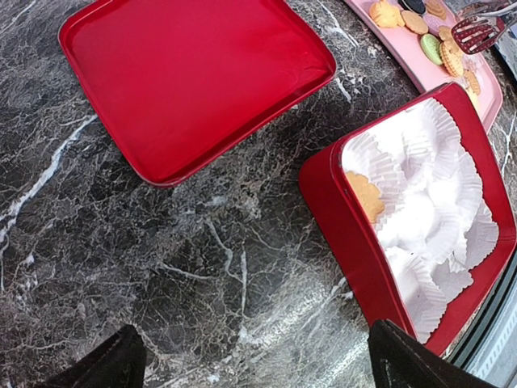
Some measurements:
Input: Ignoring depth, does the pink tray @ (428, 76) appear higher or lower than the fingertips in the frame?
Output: The pink tray @ (428, 76) is higher in the frame.
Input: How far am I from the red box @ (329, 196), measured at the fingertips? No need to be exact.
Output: The red box @ (329, 196) is 10 centimetres away.
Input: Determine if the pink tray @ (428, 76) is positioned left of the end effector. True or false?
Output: false
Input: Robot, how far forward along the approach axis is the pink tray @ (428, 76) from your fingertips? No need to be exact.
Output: The pink tray @ (428, 76): 23 centimetres.
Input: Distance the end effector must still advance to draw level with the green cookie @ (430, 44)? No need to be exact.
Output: Around 25 centimetres forward.
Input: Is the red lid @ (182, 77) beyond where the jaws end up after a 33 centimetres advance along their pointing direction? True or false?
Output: false
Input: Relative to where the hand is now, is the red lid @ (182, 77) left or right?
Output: Left!
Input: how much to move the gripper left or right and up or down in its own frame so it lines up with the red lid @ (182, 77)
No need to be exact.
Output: Go 6 centimetres left and 9 centimetres up.
